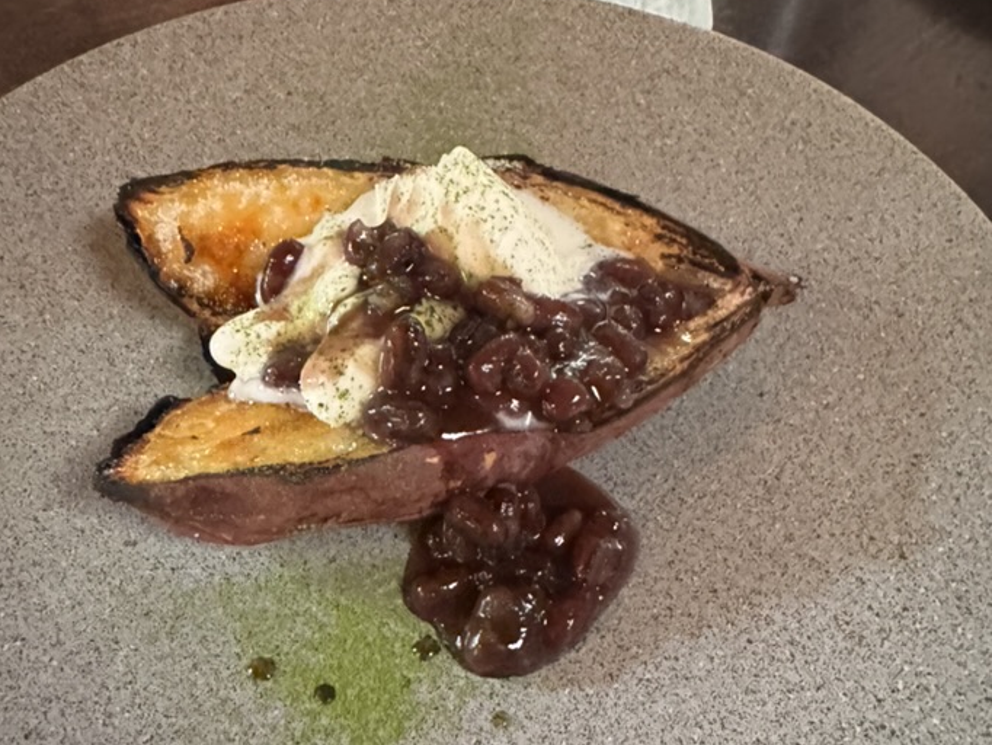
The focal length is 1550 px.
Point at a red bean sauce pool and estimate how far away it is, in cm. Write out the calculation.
Location: (501, 379)
Endpoints: (412, 232), (546, 665)
Size in the image = √((546 - 412)² + (665 - 232)²) = 453 px
Actual size ≈ 10.8 cm
Distance from the camera = focal length × actual size / size in the image = 1550 × 10.8 / 453 = 37.0 cm
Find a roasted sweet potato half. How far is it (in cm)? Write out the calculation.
Location: (348, 467)
Endpoints: (115, 444), (789, 290)
Size in the image = √((789 - 115)² + (444 - 290)²) = 691 px
Actual size ≈ 17.0 cm
Distance from the camera = focal length × actual size / size in the image = 1550 × 17.0 / 691 = 38.1 cm
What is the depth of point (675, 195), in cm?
43.2
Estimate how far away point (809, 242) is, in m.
0.418
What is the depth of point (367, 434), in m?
0.368
